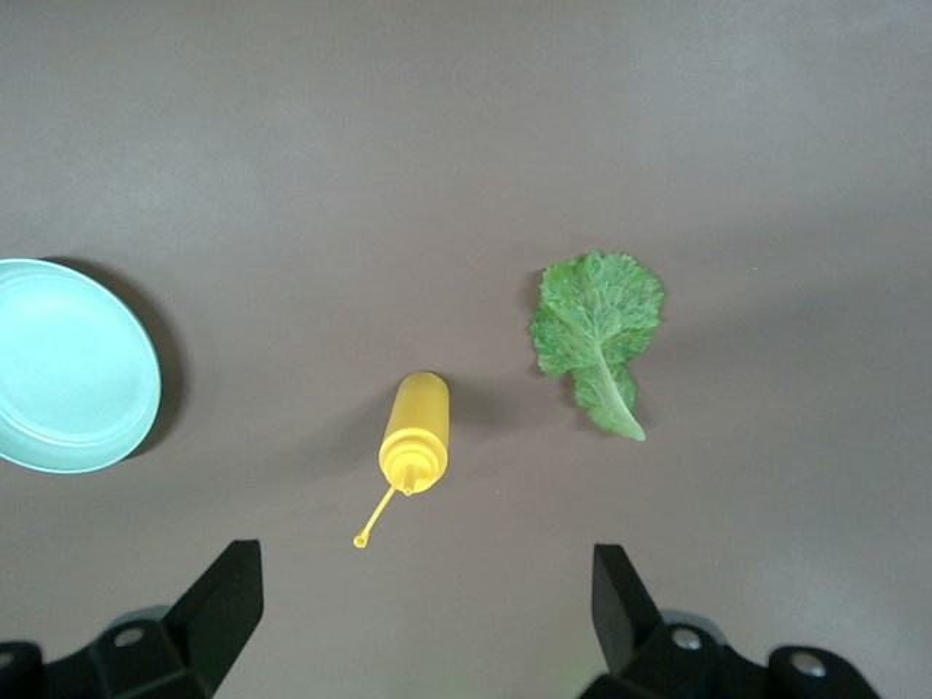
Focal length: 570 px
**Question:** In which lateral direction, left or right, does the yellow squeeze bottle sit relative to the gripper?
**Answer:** I'd say left.

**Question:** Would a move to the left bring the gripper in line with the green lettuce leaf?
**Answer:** no

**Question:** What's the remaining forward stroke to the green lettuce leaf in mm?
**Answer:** About 327 millimetres along the axis.

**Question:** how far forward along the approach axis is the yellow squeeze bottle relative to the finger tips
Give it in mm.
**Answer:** Approximately 214 millimetres.

